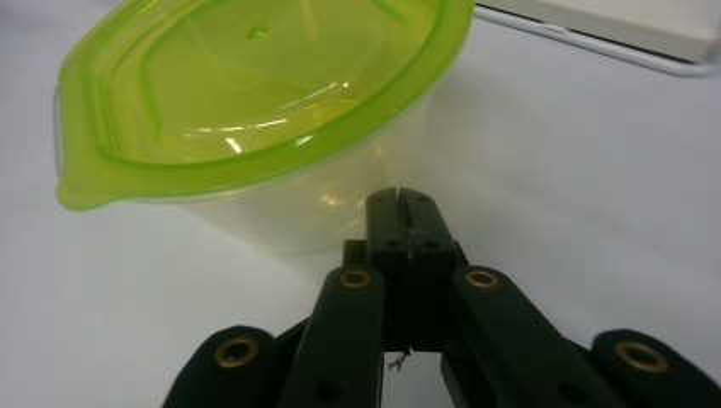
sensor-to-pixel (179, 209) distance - 14.7 cm.
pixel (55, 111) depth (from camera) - 18.6 cm.
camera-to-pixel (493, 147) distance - 14.3 cm.
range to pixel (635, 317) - 10.8 cm.
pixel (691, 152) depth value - 13.1 cm.
